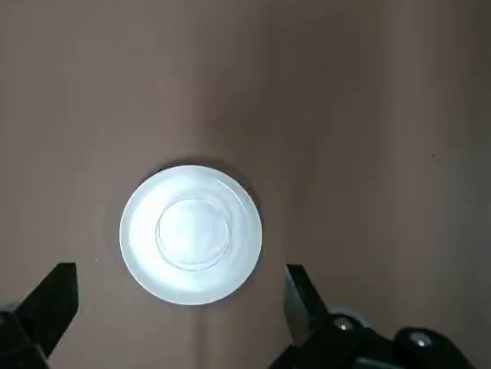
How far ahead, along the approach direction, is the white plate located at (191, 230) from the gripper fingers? 0.309 m
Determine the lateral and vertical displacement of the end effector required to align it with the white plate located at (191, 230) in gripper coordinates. left: 0.011 m, then down: 0.089 m
